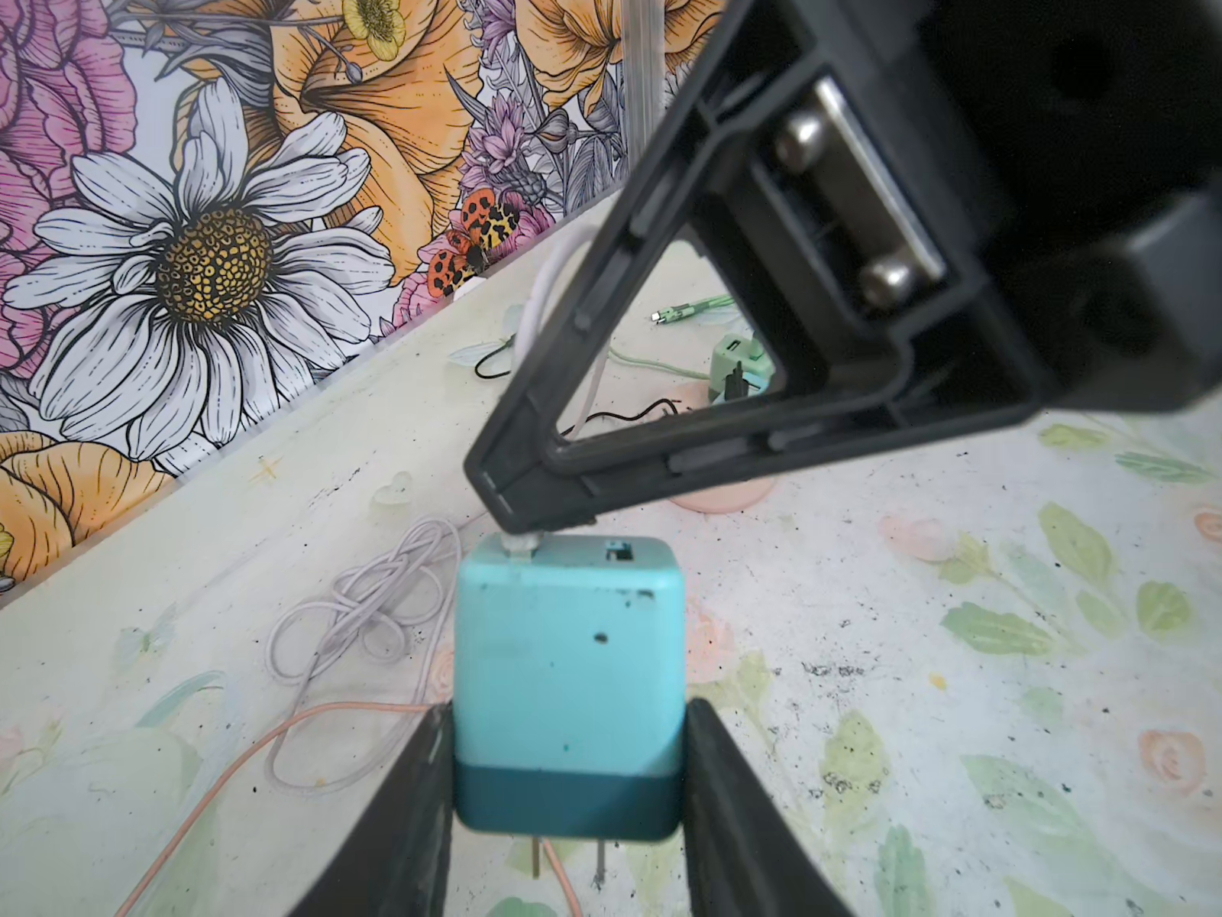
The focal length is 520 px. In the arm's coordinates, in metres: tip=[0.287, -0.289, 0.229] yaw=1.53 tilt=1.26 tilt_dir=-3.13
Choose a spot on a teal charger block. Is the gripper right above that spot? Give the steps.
Teal charger block: at (569, 622)
Where the gripper would land: (565, 739)
Offset right in the image ≈ 0.004 m
Offset up in the image ≈ 0.009 m
Image right, in the arm's axes = (cos(yaw), sin(yaw)) = (cos(1.53), sin(1.53)) = (0.041, 0.999)
Image up, in the arm's axes = (-sin(yaw), cos(yaw)) = (-0.999, 0.041)
Move = offset right · image right + offset up · image up = 0.004 · (0.041, 0.999) + 0.009 · (-0.999, 0.041) = (-0.009, 0.004) m
New position = tip + move = (0.287, -0.289) + (-0.009, 0.004) = (0.278, -0.285) m
Distance to move = √((-0.009)² + 0.004²) = 0.010 m
Lined up (within 0.02 m)? 0.010 < 0.02, so yes
